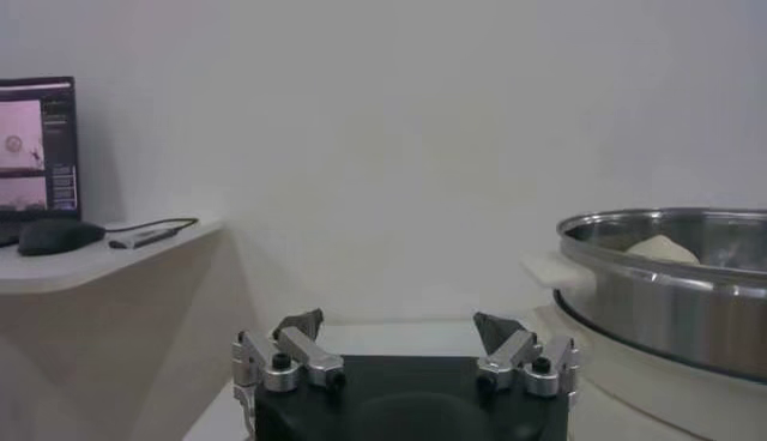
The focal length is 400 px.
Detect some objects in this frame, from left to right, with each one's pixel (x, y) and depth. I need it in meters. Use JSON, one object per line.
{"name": "black computer mouse", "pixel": [42, 236], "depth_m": 0.490}
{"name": "metal steamer pot", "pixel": [712, 315], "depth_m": 0.263}

